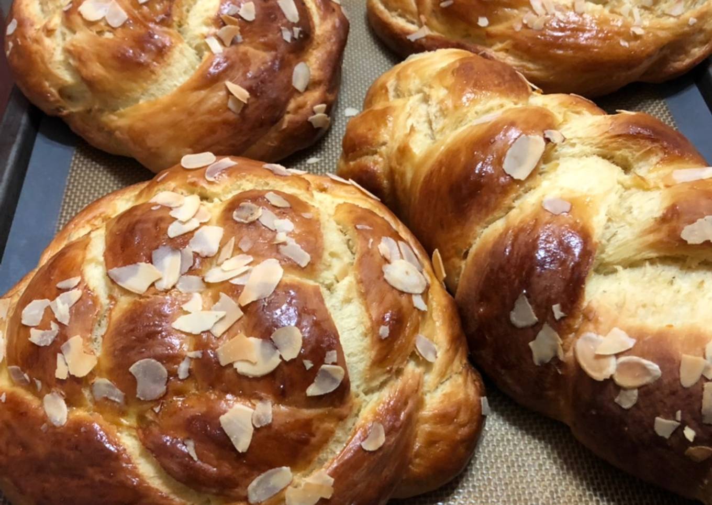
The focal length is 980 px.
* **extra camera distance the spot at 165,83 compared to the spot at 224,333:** 4.1in.
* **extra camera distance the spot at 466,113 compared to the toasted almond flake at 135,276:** 2.4in.
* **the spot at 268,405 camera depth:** 13.8in.
